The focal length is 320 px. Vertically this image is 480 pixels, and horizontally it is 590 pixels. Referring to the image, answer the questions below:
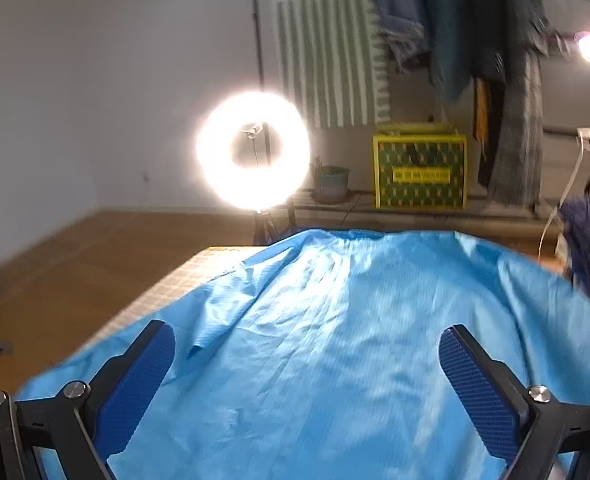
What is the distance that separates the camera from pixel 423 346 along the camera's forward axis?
15.70 inches

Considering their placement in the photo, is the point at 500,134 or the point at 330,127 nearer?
the point at 500,134

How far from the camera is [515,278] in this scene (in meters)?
0.464

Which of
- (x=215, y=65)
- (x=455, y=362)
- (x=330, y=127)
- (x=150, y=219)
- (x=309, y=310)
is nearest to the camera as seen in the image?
(x=455, y=362)

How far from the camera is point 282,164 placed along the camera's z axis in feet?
2.743

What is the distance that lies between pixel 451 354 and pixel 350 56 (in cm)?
117.3

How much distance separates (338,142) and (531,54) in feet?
2.674

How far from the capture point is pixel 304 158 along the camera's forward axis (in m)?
0.853

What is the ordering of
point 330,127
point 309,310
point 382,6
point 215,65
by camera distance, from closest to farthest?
1. point 309,310
2. point 382,6
3. point 330,127
4. point 215,65

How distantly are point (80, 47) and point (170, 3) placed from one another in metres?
1.098

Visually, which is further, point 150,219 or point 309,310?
point 150,219

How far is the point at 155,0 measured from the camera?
1.586m

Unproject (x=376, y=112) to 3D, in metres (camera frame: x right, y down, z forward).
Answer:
(0.298, -0.464, 1.087)

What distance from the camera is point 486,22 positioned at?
2.068ft

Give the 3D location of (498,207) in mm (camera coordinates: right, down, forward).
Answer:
(769, -118, 1043)

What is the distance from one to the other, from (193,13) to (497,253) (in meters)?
2.020

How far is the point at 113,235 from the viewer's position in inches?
74.48

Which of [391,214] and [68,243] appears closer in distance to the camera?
[391,214]

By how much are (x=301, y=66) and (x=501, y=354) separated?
115.1 centimetres

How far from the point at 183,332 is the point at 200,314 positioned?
0.042 m

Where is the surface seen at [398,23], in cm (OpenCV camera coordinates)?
(28.1, -59.1, 70.2)

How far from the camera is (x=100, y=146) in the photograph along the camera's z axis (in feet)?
7.449

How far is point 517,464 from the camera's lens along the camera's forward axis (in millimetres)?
42
